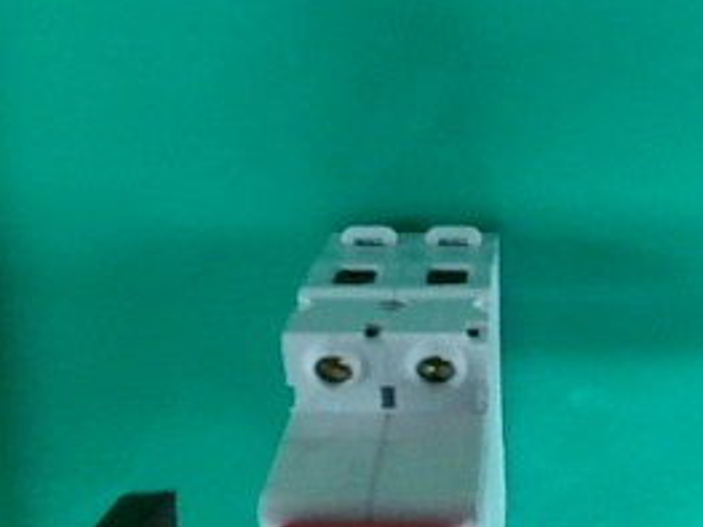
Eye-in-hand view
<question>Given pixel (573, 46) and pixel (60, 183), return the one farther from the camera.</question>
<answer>pixel (60, 183)</answer>
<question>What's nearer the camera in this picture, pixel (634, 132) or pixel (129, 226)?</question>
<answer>pixel (634, 132)</answer>
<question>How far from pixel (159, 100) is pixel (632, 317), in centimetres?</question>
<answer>10.8</answer>
